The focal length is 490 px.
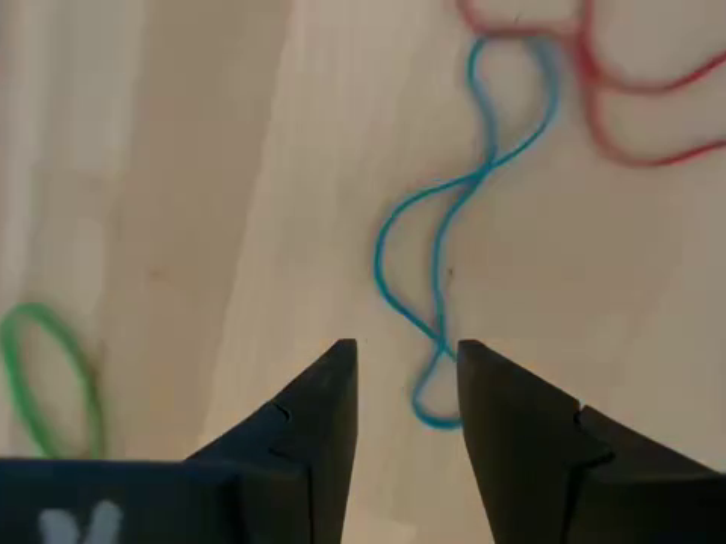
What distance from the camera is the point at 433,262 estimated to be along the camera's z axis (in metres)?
0.168

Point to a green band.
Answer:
[49,370]

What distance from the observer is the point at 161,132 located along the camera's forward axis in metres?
0.167

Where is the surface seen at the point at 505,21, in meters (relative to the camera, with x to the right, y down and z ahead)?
(0.043, -0.075, 0.148)

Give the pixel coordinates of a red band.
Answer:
[646,91]

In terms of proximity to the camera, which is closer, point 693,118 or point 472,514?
point 693,118

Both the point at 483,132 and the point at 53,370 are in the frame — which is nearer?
the point at 483,132

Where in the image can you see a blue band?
(446,221)

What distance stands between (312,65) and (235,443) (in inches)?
5.12

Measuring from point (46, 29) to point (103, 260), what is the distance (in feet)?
0.267

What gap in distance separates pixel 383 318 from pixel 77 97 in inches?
5.20

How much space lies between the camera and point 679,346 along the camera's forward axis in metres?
0.166

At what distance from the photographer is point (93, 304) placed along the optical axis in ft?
0.611

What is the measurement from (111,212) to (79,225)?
1.5cm

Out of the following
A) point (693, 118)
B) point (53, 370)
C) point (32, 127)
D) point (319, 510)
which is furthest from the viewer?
point (53, 370)

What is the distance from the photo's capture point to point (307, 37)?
15.5cm

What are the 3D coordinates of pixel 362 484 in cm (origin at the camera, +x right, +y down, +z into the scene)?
(0.0, 8.4, 19.3)

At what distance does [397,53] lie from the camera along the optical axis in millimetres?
154

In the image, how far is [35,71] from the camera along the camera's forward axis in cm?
16.7

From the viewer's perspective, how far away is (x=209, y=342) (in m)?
0.185
